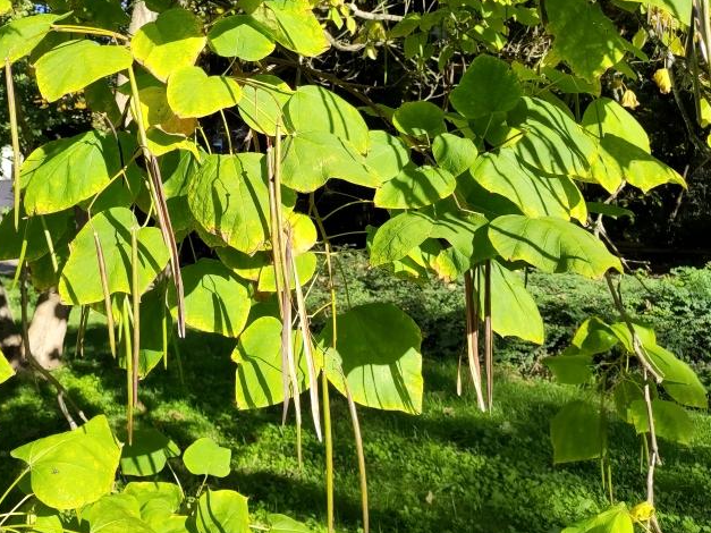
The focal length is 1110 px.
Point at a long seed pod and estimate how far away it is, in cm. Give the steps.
Location: (158, 201)
Edges: (128, 67), (183, 337)
Apparent size = sqrt((183 - 128)^2 + (337 - 67)^2) = 276 px
Actual size: about 35.8 cm
Depth = focal length * actual size / apparent size = 1110 * 35.8 / 276 = 144.0 cm
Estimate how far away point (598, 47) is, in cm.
157.1
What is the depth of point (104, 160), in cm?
156.0
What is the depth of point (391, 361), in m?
1.658
